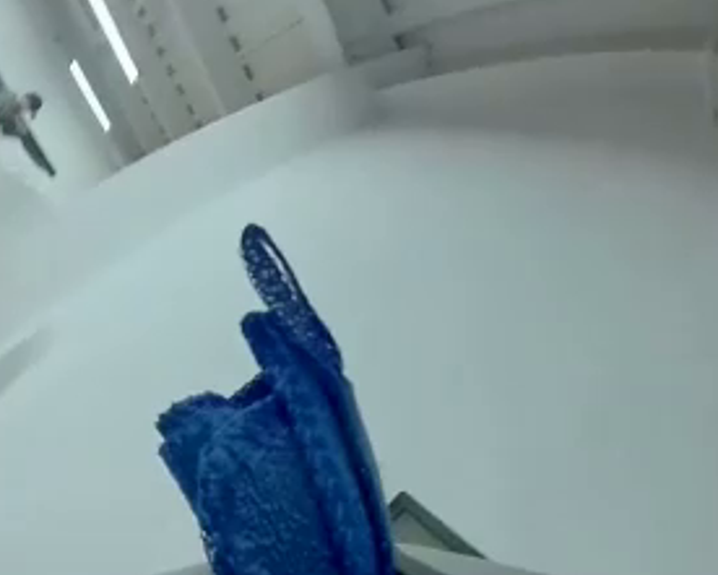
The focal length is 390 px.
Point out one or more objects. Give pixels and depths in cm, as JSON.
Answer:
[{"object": "cloth", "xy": [295, 508], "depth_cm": 6.8}]

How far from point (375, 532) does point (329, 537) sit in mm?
12

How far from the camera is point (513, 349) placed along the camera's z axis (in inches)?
12.87

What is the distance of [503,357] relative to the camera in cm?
32.3

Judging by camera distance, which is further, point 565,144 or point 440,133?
point 440,133

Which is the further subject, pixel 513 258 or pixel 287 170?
pixel 287 170

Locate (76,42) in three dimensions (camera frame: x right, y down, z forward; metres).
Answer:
(-3.408, -3.146, 3.978)

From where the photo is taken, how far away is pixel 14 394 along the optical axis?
0.630 m

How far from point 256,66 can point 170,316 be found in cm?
268.0

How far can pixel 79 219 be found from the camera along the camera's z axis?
42.85 inches

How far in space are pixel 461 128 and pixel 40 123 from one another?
5.291 metres

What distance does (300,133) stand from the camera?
1.493 metres

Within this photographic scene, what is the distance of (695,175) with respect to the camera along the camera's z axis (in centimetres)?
50.3

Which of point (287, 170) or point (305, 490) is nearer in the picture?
point (305, 490)

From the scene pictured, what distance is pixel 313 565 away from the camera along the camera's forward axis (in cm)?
6.3

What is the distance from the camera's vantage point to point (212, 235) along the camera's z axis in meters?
0.972

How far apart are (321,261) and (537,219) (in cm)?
32.0

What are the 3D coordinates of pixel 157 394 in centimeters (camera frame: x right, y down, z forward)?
(-25.6, 12.8, 45.0)
